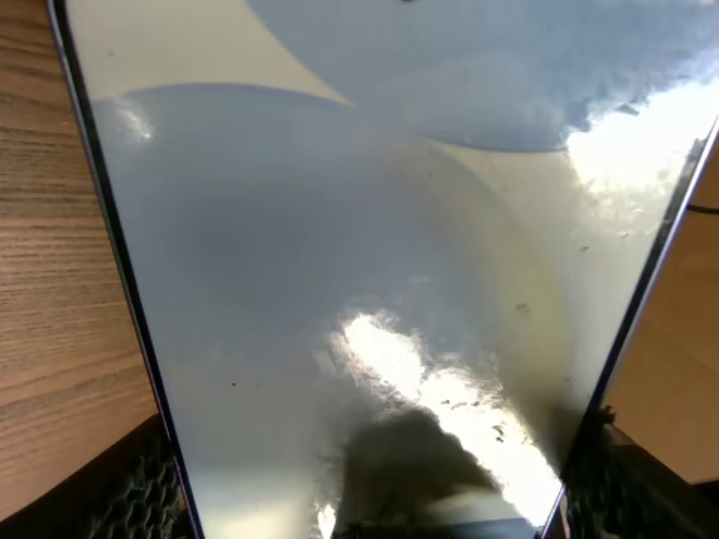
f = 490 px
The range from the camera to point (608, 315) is 0.076 metres.
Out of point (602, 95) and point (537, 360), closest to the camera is point (602, 95).
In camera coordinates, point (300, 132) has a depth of 0.063 metres.
